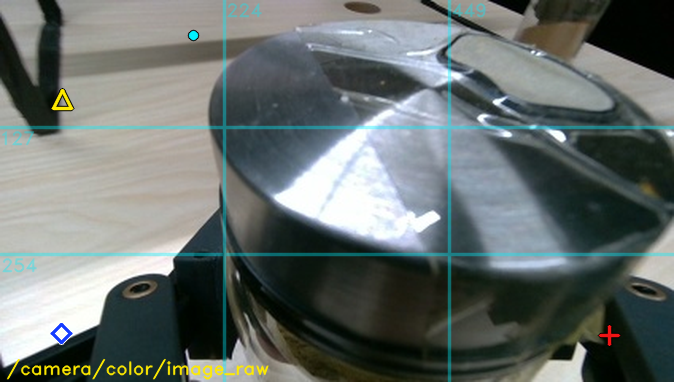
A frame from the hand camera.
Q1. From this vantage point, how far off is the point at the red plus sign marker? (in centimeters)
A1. Relative to the camera, the point at the red plus sign marker sits at a depth of 6.6 cm.

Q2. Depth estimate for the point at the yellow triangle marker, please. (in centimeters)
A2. The point at the yellow triangle marker is at a depth of 27.9 cm.

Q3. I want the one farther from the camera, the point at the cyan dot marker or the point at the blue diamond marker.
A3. Comparing the point at the blue diamond marker and the point at the cyan dot marker, the more distant object is the point at the cyan dot marker.

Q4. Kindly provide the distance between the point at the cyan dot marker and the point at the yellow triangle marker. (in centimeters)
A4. A straight line from the point at the cyan dot marker to the point at the yellow triangle marker would be 16.1 cm long.

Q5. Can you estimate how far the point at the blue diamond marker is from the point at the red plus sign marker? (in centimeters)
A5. The straight-line distance between the point at the red plus sign marker and the point at the blue diamond marker is 20.2 cm.

